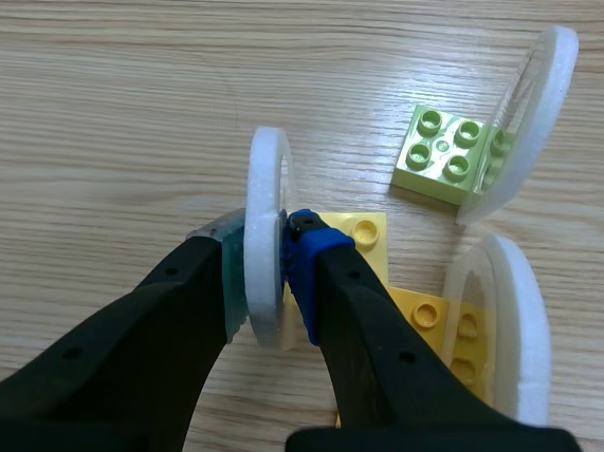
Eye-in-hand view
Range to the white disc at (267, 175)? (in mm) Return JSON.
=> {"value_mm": 103}
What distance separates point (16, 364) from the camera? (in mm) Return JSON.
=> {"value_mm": 185}
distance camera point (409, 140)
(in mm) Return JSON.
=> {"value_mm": 177}
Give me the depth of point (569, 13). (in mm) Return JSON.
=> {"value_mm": 212}
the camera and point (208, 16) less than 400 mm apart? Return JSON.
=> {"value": true}
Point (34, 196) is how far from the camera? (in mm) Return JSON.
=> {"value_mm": 204}
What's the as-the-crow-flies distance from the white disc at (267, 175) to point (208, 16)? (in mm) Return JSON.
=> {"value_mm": 165}
